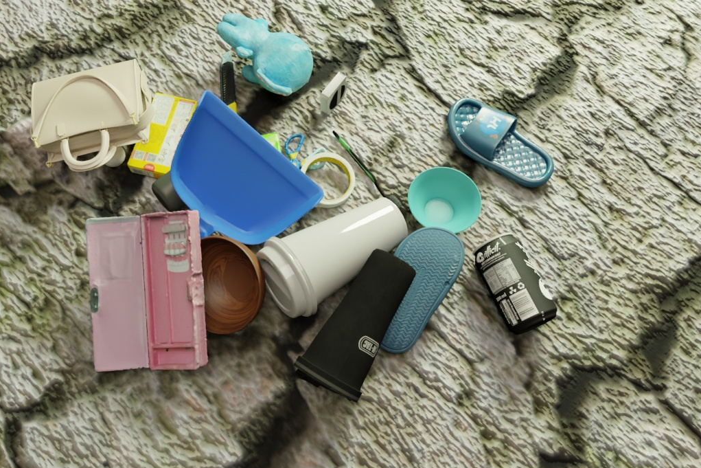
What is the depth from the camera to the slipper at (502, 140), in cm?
109.8
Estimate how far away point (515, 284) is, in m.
0.948
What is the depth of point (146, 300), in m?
0.908
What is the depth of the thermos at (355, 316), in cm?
91.5
